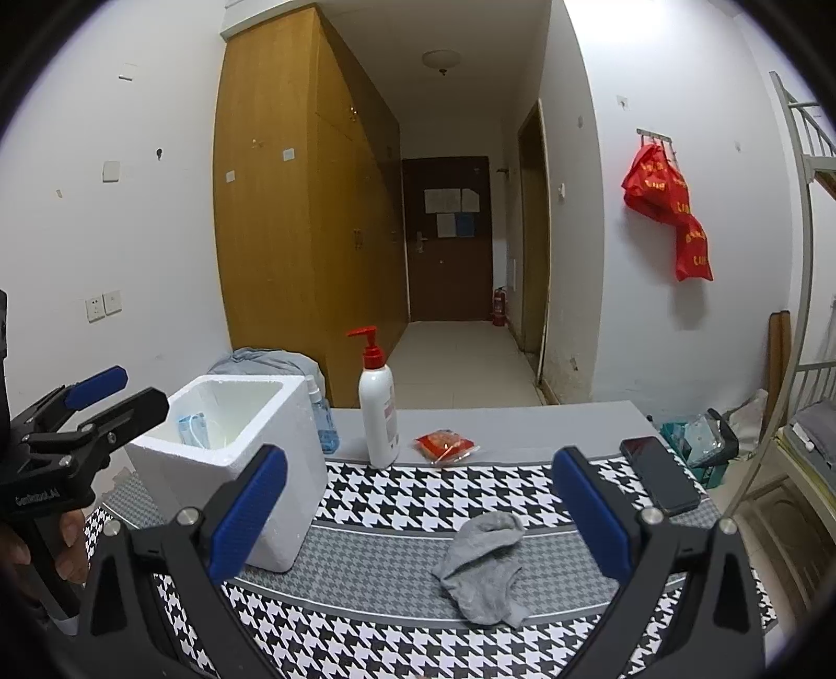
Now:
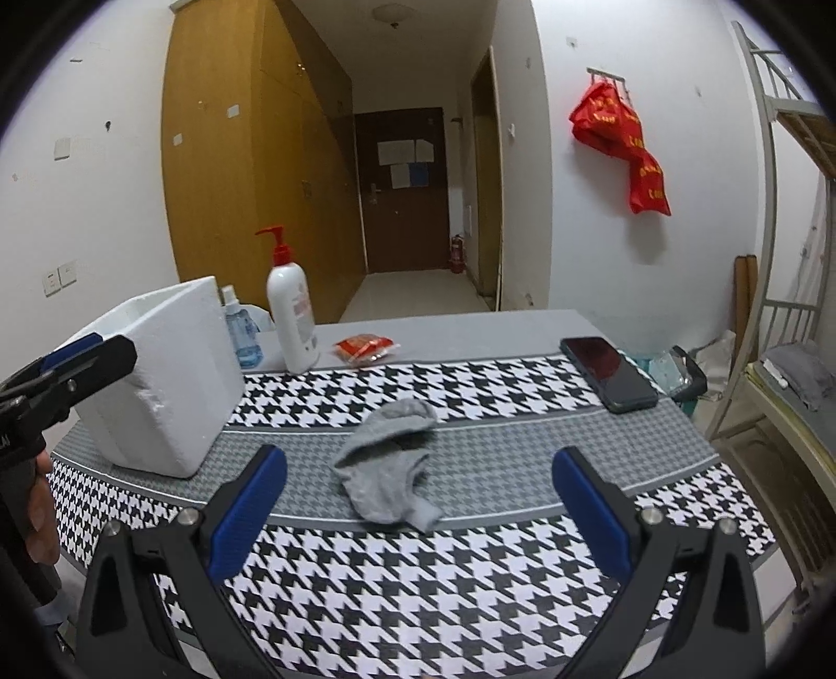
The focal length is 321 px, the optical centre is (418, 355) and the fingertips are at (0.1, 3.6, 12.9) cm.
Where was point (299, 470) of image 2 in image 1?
[400, 574]
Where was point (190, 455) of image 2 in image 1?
[288, 554]
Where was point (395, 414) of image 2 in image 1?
[489, 527]
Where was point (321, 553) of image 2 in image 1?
[430, 647]
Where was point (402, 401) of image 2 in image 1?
[492, 512]
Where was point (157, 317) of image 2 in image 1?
[261, 433]
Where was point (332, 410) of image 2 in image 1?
[423, 513]
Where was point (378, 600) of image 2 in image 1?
out of view
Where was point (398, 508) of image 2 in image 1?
[499, 613]
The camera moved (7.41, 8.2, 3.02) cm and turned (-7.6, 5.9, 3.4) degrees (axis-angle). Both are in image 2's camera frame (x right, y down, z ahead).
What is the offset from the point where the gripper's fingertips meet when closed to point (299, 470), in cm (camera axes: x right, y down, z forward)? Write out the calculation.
In image 1: (400, 574)
Lens distortion: too large to triangulate
Depth by eye: about 26.9 cm
Right of the camera: about -11.0 cm
Down from the camera: about 10.7 cm
From the fingertips = (right, down, depth) - fingertips = (-11.0, 10.7, 26.9) - (0.1, 3.6, 12.9) = (-11.1, 7.1, 14.0) cm
Would the fingertips close on that exact spot? no
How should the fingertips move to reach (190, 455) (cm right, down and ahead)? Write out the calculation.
In image 1: (288, 554)
Lens distortion: too large to triangulate
Depth by eye: about 25.0 cm
Right of the camera: about -22.8 cm
Down from the camera: about 10.0 cm
From the fingertips = (right, down, depth) - fingertips = (-22.8, 10.0, 25.0) - (0.1, 3.6, 12.9) = (-22.9, 6.4, 12.1) cm
Would the fingertips close on that exact spot? no
